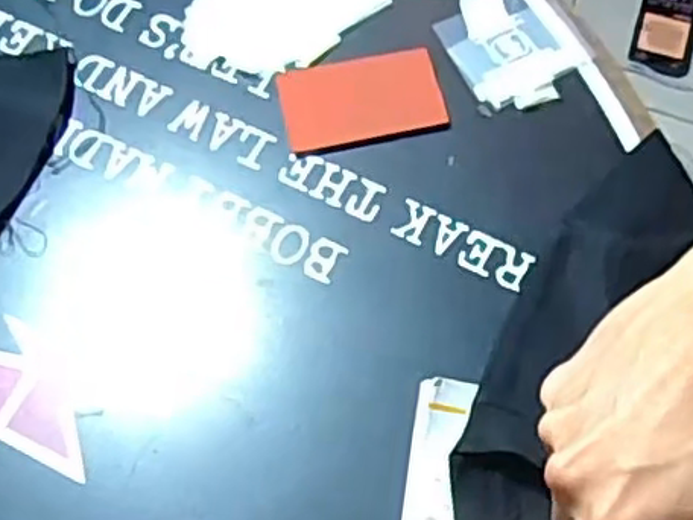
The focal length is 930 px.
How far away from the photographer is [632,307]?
342mm

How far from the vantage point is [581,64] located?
0.52 m

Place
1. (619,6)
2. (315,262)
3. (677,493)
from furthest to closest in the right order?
(619,6) → (315,262) → (677,493)

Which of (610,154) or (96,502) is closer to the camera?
(96,502)

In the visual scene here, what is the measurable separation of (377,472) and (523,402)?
75 mm

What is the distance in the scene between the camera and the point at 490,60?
0.53m

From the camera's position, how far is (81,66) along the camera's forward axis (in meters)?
0.52

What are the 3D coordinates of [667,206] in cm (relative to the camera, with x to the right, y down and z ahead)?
(16.7, -2.8, 48.0)

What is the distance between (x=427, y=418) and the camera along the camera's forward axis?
41.3 centimetres

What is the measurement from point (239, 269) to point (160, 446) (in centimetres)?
9.6

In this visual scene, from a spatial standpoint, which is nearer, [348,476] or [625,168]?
[348,476]

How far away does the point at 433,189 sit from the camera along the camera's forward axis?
49.1 centimetres

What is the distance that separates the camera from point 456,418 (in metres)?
0.41

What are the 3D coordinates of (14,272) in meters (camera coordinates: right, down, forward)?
(-0.167, 0.007, 0.471)

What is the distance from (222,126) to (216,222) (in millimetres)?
58

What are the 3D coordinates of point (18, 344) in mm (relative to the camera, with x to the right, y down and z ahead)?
(-160, 42, 455)

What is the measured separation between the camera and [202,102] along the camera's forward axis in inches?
20.23

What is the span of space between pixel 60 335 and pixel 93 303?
0.02 metres

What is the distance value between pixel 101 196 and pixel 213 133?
69 mm

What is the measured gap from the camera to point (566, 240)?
47.0 centimetres

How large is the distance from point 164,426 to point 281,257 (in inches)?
4.04

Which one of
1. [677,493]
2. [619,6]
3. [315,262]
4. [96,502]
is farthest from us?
[619,6]

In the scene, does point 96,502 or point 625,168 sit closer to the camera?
point 96,502
